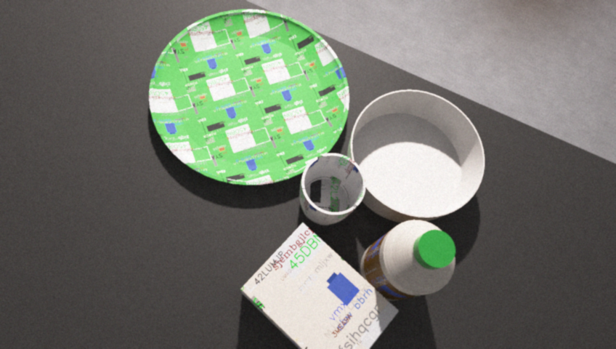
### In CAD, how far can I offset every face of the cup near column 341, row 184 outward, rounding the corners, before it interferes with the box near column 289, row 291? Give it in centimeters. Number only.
1.5

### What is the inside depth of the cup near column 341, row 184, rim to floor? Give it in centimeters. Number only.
6.2

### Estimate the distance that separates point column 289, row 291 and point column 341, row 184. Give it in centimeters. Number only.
13.9

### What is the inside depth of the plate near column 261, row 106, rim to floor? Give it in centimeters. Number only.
1.5

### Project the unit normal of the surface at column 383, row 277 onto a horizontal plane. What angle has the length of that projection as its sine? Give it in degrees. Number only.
90

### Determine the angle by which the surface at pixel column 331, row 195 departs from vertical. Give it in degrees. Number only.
90

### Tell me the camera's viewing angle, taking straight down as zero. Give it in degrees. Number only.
20

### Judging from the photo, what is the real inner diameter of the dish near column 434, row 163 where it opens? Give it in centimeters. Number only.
14.3

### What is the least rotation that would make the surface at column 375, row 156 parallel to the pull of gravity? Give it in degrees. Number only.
90

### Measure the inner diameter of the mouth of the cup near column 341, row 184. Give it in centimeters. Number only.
5.8

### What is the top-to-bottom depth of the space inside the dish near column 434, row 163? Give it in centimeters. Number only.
4.5

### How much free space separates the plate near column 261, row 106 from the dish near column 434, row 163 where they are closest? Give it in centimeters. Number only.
1.2

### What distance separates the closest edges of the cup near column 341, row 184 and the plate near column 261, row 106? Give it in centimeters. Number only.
0.7

